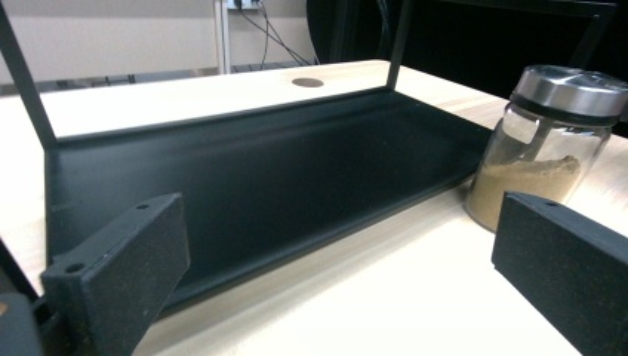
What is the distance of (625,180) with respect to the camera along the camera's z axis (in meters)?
0.264

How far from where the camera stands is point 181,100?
1.015 feet

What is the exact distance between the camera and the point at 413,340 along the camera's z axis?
0.414 ft

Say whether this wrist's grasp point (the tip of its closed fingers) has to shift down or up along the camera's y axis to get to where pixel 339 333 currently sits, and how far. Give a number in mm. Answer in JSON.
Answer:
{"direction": "down", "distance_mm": 53}

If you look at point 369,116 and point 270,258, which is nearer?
point 270,258

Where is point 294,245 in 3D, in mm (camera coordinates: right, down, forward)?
(-9, 31, 149)

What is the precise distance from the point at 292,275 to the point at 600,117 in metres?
0.158

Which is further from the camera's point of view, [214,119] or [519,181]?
[214,119]

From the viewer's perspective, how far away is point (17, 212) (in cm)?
16.7

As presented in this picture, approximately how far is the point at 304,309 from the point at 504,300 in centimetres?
9.3

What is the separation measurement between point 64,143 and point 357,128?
212 mm

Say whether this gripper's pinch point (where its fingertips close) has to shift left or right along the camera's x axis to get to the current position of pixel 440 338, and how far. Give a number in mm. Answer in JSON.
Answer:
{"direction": "right", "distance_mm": 41}

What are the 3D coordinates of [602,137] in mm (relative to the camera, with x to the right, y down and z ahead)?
(138, -20, 153)

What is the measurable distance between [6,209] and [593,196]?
0.373 m

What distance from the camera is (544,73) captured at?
0.156 meters

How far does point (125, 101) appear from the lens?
0.296 m

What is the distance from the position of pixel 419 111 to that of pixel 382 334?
253 mm

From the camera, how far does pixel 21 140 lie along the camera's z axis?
23.1 centimetres

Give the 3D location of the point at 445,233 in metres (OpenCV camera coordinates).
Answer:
(0.075, 0.032, 0.185)

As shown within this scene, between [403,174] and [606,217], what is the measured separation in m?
0.139

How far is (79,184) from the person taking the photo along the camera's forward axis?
0.175 meters

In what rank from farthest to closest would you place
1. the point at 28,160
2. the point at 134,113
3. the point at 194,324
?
1. the point at 134,113
2. the point at 28,160
3. the point at 194,324

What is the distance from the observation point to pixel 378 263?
160mm

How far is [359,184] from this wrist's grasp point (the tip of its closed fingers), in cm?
9.0

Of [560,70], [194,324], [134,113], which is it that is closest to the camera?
[194,324]

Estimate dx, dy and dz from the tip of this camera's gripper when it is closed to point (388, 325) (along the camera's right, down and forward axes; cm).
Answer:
(2.1, 5.3, 1.7)
